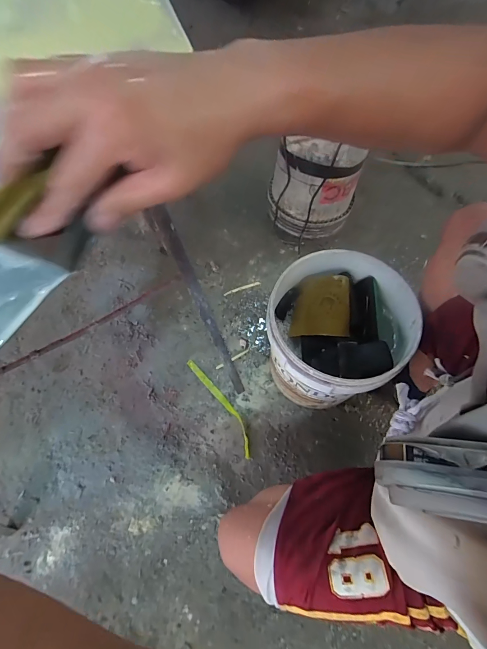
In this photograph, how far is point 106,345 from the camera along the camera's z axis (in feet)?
3.217

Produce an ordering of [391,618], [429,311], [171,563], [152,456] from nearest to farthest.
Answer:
[391,618] < [429,311] < [171,563] < [152,456]

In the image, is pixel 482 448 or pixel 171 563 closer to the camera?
pixel 482 448

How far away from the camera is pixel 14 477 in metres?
0.835

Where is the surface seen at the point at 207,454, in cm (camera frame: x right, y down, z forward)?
(-9.3, 33.8, 84.5)

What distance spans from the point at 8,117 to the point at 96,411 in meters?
0.856

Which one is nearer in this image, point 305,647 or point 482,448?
point 482,448

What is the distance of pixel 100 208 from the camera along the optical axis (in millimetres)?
209

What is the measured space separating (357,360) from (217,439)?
1.421ft

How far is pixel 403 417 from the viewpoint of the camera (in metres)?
0.453

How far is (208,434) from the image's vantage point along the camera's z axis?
86.4cm

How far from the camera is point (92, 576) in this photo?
0.738m

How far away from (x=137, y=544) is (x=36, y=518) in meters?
0.258

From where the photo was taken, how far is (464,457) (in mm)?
182

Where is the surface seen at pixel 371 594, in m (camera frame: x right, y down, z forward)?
(0.179, 0.377, 0.453)

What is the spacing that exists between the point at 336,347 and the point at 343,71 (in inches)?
19.56

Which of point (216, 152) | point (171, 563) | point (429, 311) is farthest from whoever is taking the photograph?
point (171, 563)

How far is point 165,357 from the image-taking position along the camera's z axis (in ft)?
3.145

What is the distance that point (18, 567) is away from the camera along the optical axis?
744 mm

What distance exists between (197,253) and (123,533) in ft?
2.671

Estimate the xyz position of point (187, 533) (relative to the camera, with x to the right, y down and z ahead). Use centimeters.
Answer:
(-13.3, 49.9, 77.4)

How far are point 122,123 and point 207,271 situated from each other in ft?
3.006

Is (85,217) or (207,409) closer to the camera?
(85,217)
